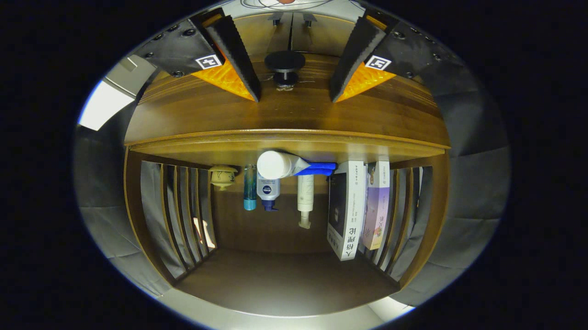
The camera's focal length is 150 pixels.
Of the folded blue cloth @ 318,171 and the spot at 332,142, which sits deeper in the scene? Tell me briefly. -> the folded blue cloth @ 318,171
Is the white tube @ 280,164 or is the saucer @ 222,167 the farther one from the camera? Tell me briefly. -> the saucer
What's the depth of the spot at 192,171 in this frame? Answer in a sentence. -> It's roughly 0.376 m from the lens.
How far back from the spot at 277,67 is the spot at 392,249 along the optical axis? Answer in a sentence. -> My estimate is 0.132 m.
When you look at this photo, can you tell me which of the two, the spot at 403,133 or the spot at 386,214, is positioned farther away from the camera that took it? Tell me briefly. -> The spot at 386,214, I'd say.
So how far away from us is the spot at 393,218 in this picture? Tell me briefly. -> 0.274 m, roughly.
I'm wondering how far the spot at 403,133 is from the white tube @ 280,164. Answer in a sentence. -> It's about 0.160 m.
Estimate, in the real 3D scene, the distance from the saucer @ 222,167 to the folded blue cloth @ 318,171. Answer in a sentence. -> I get 0.262 m.
